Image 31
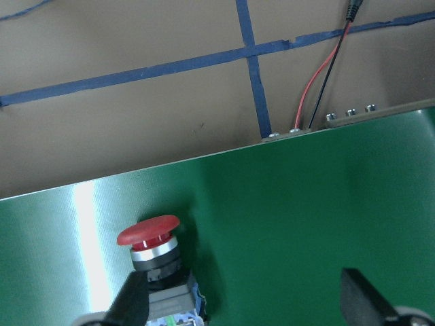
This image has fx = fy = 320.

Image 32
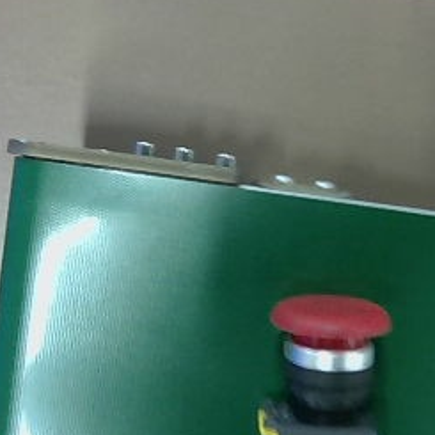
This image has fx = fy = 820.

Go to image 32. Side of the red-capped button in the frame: right.
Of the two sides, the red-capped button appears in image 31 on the left.
